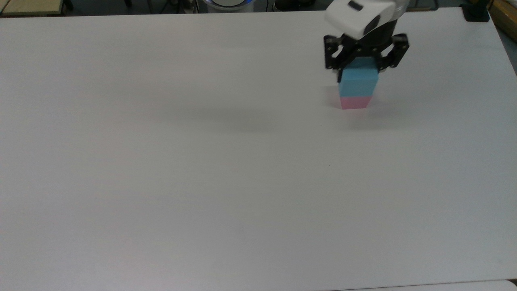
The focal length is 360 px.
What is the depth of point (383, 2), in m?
0.482
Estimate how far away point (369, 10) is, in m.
0.484
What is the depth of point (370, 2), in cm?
48.6
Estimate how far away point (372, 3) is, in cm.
48.5
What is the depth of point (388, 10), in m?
0.492
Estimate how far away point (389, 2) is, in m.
0.481
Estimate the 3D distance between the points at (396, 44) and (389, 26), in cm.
7.7
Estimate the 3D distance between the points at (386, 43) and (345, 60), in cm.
7.2
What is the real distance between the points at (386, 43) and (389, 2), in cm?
12.2
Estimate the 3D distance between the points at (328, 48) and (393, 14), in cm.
12.4
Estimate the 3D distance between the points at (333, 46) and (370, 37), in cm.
7.0
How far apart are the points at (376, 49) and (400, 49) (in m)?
0.044
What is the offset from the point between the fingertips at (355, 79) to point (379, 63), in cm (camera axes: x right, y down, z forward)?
2.9, -1.7, -5.5
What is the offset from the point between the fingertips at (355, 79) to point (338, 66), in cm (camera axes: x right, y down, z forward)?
-4.3, -1.4, -4.7
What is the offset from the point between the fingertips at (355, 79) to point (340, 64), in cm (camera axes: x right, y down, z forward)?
-4.0, -1.6, -5.2
